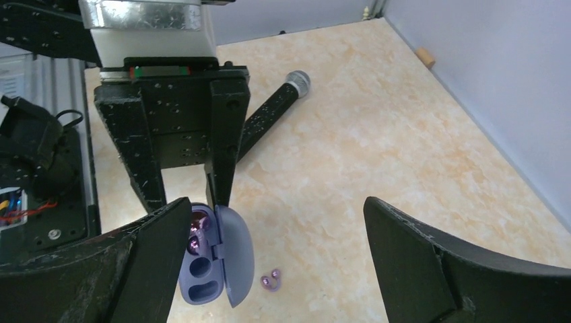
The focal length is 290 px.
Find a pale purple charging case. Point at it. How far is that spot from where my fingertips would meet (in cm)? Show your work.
Where the fingertips would meet: pixel (277, 203), depth ≈ 14.9 cm
Pale purple charging case: pixel (219, 268), depth ≈ 18.1 cm
Forward = object depth − fingertip depth = 18.1 − 14.9 = 3.2 cm
Right of the fingertips ≈ -3.8 cm
Down from the fingertips ≈ 4.5 cm
Total distance = √(forward² + right² + down²) = √(3.2² + (-3.8)² + 4.5²) = 6.7 cm
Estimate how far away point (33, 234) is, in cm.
39.1
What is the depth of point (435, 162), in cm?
53.7
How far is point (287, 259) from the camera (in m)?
0.421
